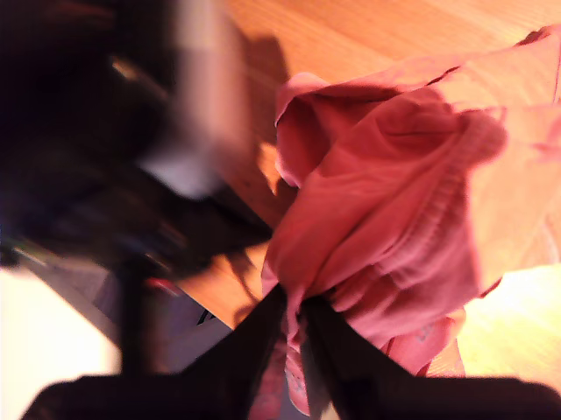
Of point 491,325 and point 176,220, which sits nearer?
point 176,220

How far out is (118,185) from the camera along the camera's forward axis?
5.62 inches

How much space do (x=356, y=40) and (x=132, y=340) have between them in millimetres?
226

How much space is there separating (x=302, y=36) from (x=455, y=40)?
100mm

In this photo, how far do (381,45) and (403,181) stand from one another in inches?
6.99

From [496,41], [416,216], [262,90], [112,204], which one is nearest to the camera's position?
[416,216]

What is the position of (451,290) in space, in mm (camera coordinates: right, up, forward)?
(50, -24, 120)

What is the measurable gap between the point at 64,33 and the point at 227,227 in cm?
11.9

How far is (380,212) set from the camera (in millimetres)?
115

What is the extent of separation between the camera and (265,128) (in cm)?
29.4

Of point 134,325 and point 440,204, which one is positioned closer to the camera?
point 440,204

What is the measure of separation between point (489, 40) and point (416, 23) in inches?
1.77

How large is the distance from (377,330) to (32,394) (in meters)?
0.400

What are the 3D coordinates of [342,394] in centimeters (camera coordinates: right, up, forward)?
(1.0, -3.3, 7.1)

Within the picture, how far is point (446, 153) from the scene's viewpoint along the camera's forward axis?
0.121 m

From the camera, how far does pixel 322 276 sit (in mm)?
111

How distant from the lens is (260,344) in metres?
0.090

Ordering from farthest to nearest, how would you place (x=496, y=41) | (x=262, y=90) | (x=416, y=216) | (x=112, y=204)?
(x=262, y=90)
(x=496, y=41)
(x=112, y=204)
(x=416, y=216)

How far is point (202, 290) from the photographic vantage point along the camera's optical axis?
0.322m

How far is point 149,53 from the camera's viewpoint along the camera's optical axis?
3.91 inches

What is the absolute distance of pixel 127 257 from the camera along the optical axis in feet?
0.520

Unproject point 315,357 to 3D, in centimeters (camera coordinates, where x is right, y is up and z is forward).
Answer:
(0.7, -3.5, 9.5)

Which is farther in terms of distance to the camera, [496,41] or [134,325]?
[496,41]
